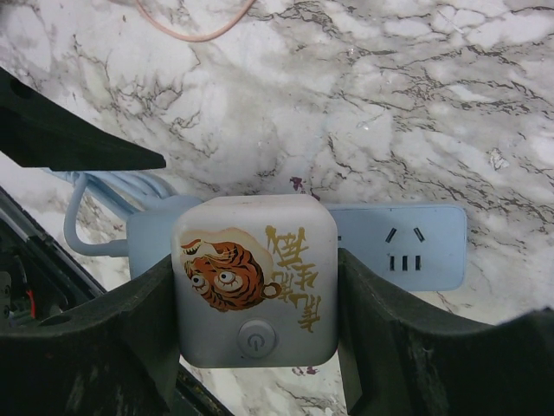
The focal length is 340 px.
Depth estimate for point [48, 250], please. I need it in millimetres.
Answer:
Around 395 mm.
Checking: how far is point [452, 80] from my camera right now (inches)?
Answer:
Around 7.0 in.
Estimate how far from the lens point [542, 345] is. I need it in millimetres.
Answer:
Around 37 mm.
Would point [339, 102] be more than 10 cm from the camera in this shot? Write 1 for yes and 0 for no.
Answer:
1
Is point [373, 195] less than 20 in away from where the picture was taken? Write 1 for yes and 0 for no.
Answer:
1
